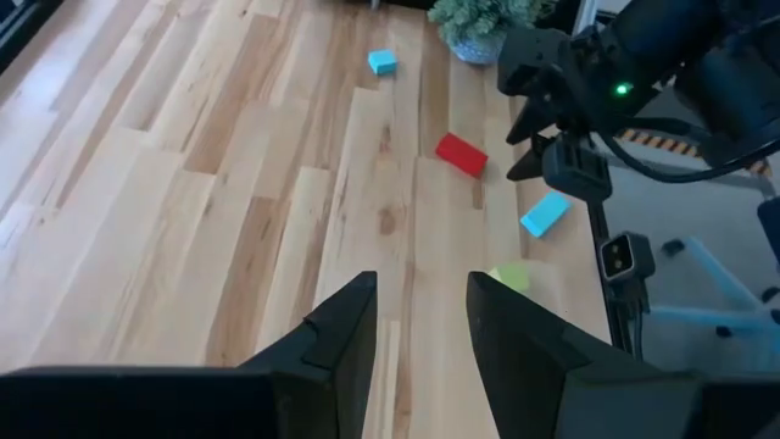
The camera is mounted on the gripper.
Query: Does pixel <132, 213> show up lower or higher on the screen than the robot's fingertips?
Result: higher
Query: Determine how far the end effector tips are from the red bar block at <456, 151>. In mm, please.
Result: 407
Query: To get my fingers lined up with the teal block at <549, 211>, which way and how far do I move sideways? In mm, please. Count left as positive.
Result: -174
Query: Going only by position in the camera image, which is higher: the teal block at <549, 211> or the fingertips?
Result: the teal block at <549, 211>
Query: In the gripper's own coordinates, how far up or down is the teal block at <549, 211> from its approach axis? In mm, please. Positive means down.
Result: 91
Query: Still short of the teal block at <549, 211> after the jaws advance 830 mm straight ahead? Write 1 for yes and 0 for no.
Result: 0
